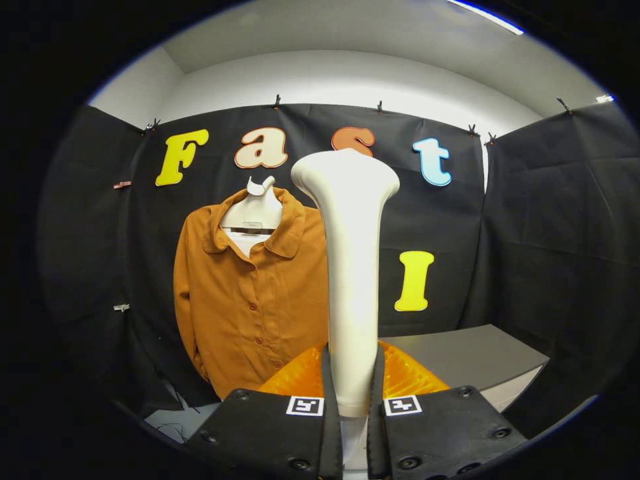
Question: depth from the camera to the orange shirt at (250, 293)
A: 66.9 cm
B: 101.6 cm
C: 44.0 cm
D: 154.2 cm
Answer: C

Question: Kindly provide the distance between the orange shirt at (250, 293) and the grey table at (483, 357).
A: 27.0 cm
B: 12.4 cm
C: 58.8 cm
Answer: C

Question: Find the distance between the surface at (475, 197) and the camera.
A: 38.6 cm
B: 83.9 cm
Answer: B

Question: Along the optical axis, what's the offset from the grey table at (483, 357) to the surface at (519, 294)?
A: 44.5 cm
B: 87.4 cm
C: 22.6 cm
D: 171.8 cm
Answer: C

